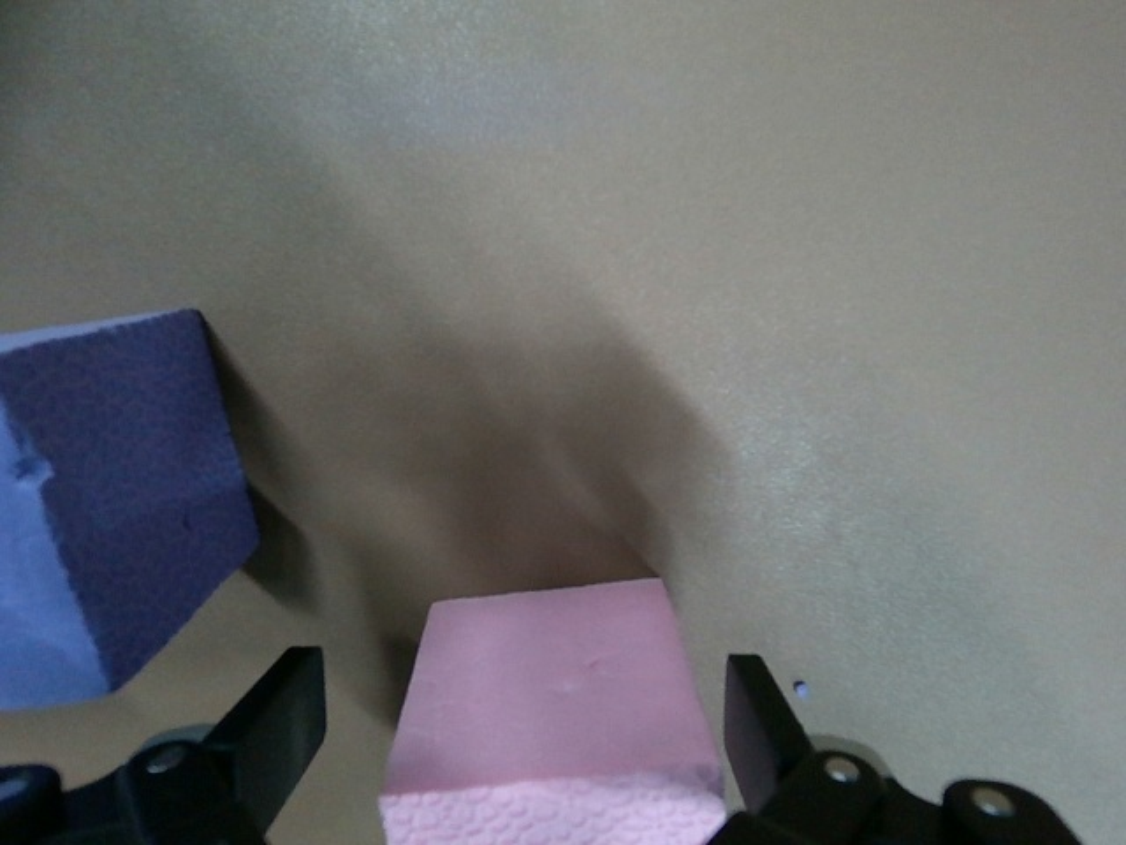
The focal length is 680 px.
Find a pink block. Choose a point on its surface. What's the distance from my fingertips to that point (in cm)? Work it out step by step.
Where the fingertips would meet: at (525, 687), depth ~ 16.4 cm
Pink block: at (553, 726), depth ~ 12.4 cm
Forward = object depth - fingertip depth = 12.4 - 16.4 = -4.0 cm
Right of the fingertips ~ 0.8 cm
Down from the fingertips ~ -0.8 cm
Straight-line distance = sqrt(forward**2 + right**2 + down**2) = sqrt((-4.0)**2 + 0.8**2 + (-0.8)**2) = 4.2 cm
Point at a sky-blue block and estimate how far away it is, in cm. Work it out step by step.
Location: (127, 518)
Edge pixels: (129, 317), (129, 678)
Size in the image = 678 - 317 = 361 px
Real size ~ 6.6 cm
Distance from the camera = focal length * real size / size in the image = 680 * 6.6 / 361 = 12.4 cm
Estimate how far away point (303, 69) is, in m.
0.139
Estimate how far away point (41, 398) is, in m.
0.106
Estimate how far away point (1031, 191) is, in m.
0.148
